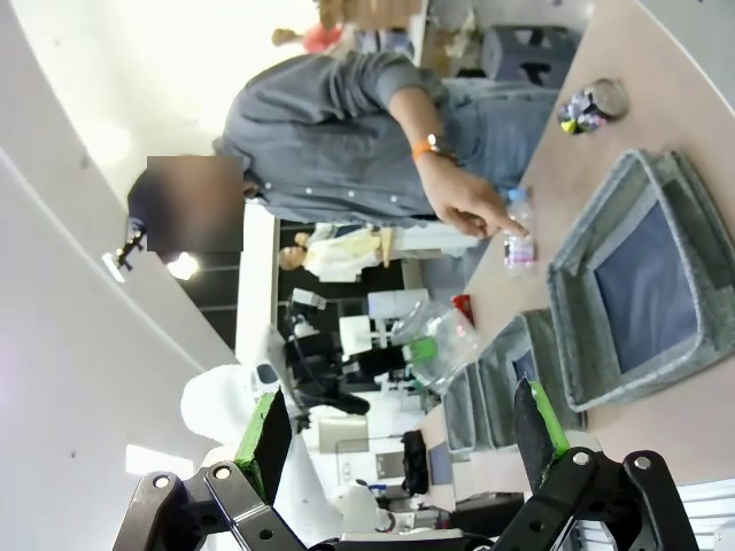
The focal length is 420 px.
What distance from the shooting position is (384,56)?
708 mm

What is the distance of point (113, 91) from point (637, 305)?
507.5 centimetres

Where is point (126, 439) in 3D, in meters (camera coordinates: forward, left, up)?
(2.217, 1.475, -0.952)

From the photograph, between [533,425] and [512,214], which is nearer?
[533,425]

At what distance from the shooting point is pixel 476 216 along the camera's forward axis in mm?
592

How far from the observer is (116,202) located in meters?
2.462

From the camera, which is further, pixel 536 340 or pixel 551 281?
pixel 536 340

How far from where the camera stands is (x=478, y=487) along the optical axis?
1.157 m

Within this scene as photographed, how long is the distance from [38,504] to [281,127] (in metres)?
1.900

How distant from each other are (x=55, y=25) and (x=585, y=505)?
4936mm

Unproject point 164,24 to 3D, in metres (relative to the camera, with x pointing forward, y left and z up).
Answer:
(3.261, 1.965, 2.569)

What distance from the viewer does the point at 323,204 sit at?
0.953 m

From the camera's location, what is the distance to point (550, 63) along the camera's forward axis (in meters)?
1.859

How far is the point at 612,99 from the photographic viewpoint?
0.430 m

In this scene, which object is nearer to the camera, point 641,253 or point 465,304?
point 641,253

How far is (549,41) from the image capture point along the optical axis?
6.082 ft

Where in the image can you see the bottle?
(519, 241)
